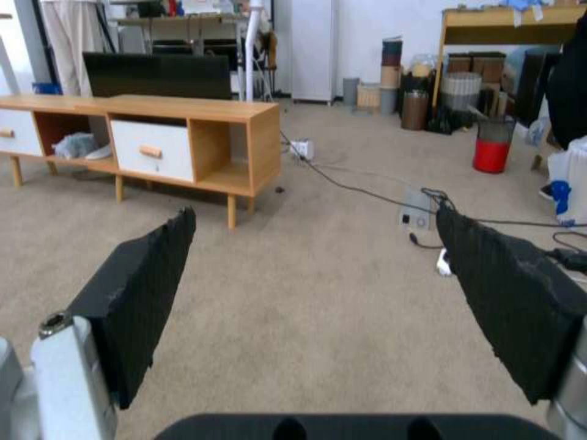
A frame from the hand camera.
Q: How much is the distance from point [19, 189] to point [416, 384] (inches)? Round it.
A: roughly 88 in
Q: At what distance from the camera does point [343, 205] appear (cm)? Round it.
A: Maybe 157 cm.
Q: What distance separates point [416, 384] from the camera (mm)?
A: Close to 753 mm.
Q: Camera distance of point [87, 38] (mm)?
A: Approximately 2138 mm.
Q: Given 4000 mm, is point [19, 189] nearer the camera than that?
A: Yes.
